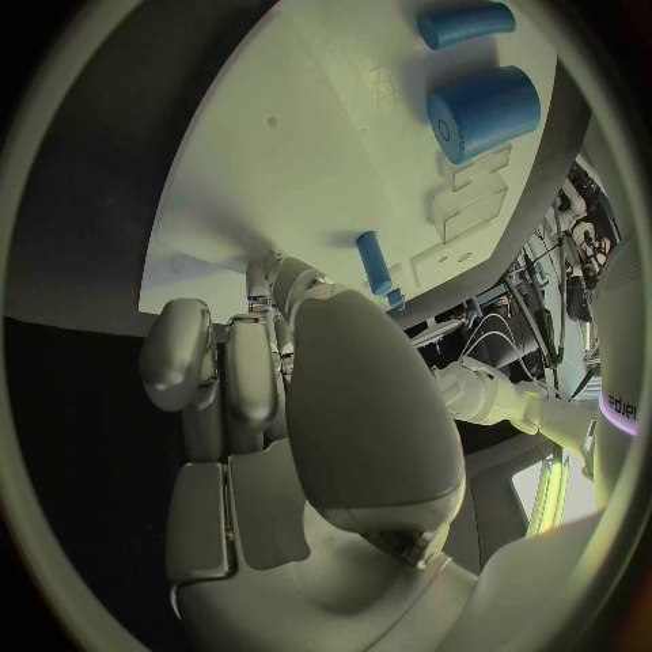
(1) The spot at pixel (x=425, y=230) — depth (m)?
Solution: 0.164 m
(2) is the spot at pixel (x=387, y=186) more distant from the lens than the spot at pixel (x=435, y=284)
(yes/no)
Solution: no
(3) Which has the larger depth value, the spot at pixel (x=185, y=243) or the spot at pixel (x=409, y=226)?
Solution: the spot at pixel (x=409, y=226)
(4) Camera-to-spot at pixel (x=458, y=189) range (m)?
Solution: 0.109 m
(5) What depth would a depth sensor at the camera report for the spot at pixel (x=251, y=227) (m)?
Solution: 0.120 m
